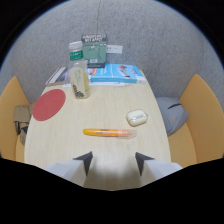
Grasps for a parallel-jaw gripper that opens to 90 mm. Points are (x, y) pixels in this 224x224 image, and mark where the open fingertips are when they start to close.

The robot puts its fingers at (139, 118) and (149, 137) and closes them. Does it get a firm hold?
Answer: No

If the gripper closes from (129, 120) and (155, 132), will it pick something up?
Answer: No

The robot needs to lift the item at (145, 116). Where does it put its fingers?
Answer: [[123, 113], [149, 125]]

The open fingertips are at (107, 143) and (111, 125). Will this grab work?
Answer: Yes

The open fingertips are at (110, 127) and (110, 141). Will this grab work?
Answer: Yes

